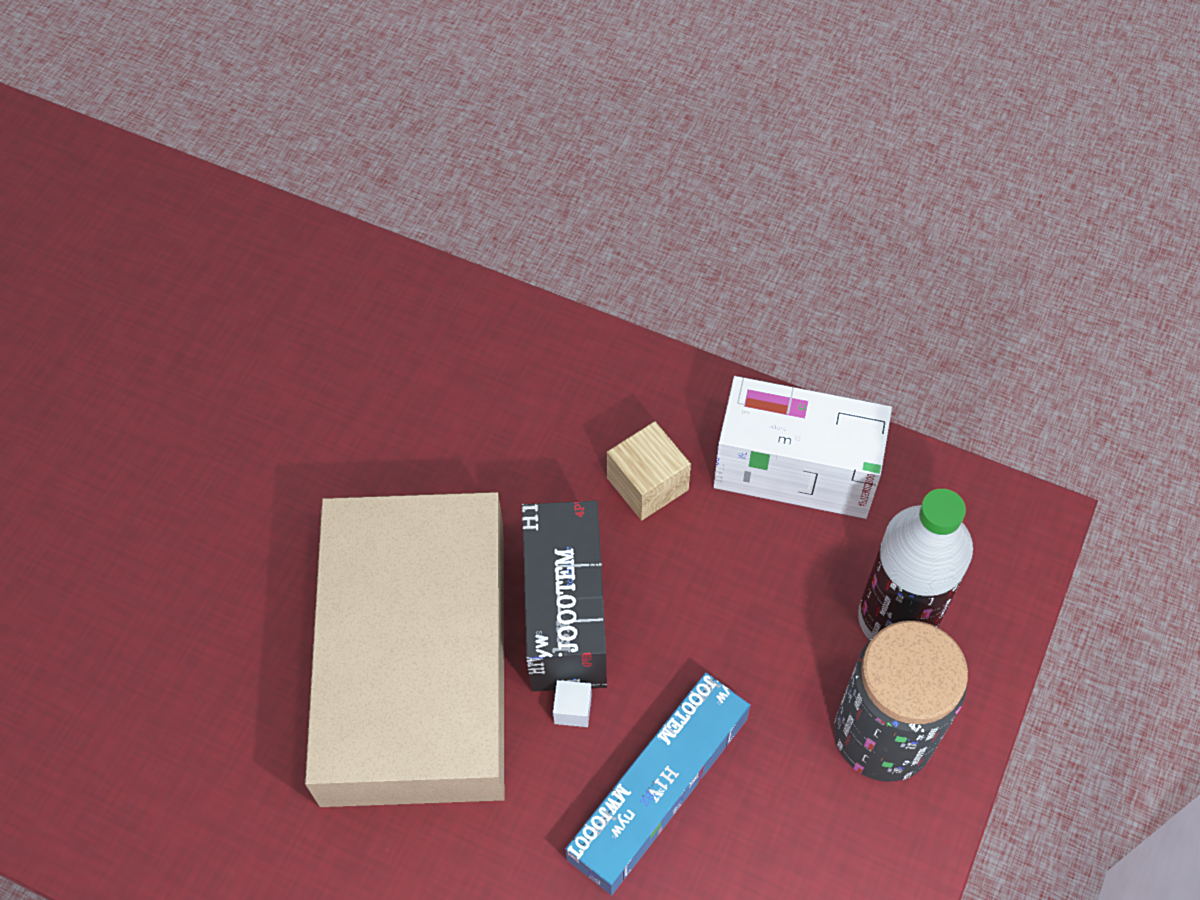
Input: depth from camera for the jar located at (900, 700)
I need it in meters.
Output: 1.048 m.
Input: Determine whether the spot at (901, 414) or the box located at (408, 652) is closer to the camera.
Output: It's the box located at (408, 652).
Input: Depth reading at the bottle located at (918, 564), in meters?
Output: Roughly 1.092 m from the viewpoint.
